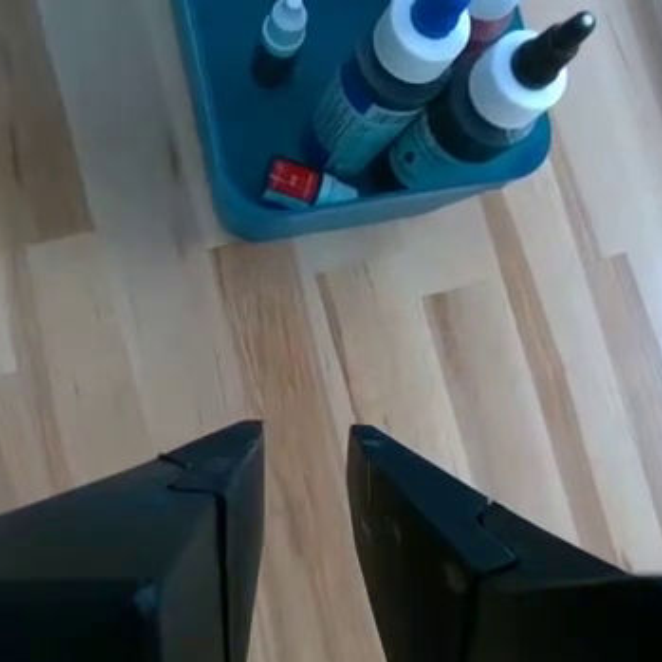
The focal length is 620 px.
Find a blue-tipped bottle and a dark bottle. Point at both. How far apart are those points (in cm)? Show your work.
Blue-tipped bottle: at (387, 82), depth ≈ 20.4 cm
Dark bottle: at (505, 91), depth ≈ 18.9 cm
Offset across the image ≈ 3.4 cm
Depth offset = 20.4 - 18.9 = 1.5 cm
Total distance = √(offset across the image² + depth offset²) = √(3.4² + 1.5²) = 3.7 cm
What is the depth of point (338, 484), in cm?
26.7
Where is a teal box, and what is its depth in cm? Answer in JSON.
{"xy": [253, 120], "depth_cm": 27.7}
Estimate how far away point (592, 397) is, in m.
0.293
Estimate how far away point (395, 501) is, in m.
0.079
